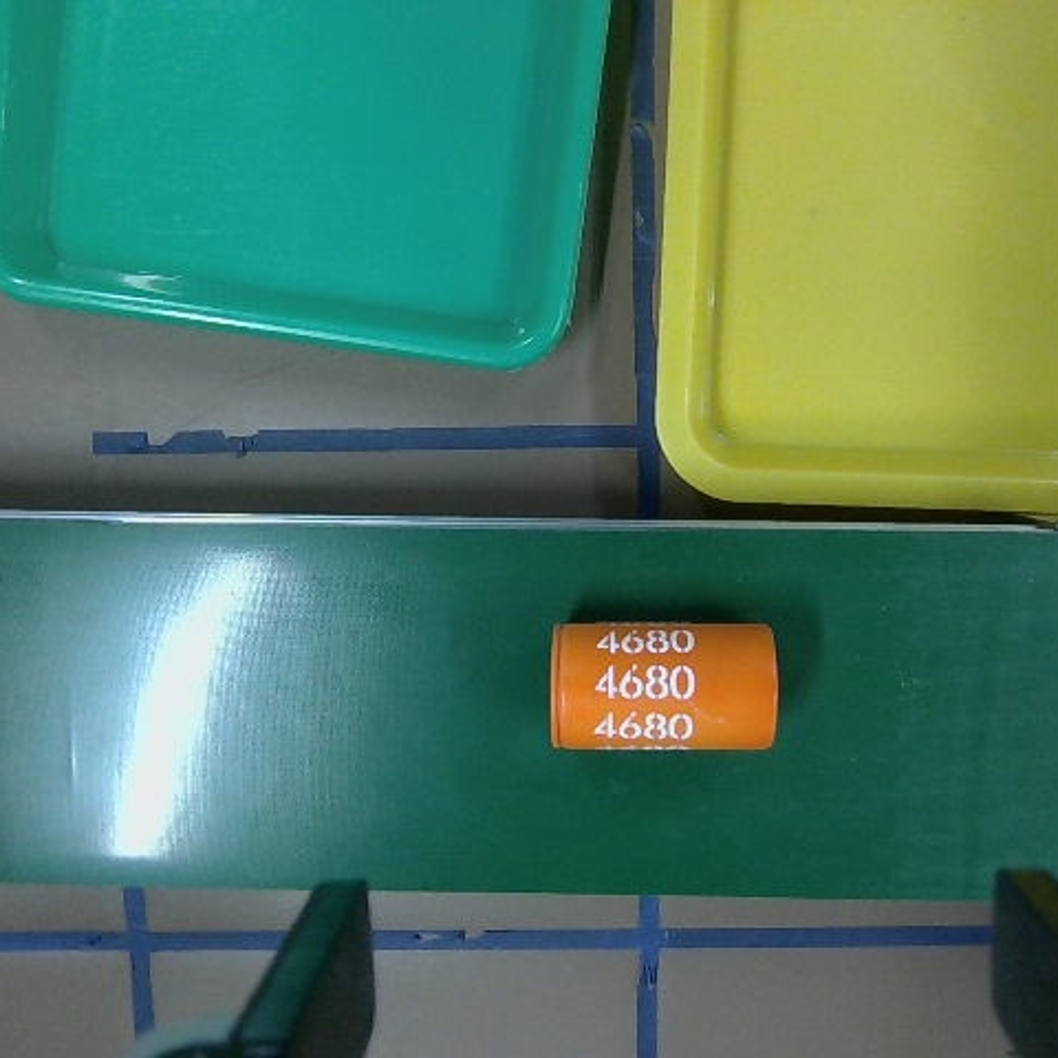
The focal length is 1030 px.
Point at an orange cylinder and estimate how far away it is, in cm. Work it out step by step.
Position in the image: (642, 684)
Edges: (552, 685), (776, 685)
Apparent size = 776 − 552 = 224 px
Physical size ≈ 8.1 cm
Distance from the camera = focal length × physical size ÷ apparent size = 1030 × 8.1 ÷ 224 = 37.2 cm
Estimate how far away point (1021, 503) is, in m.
0.426
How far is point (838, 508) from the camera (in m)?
0.453
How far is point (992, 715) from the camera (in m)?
0.397
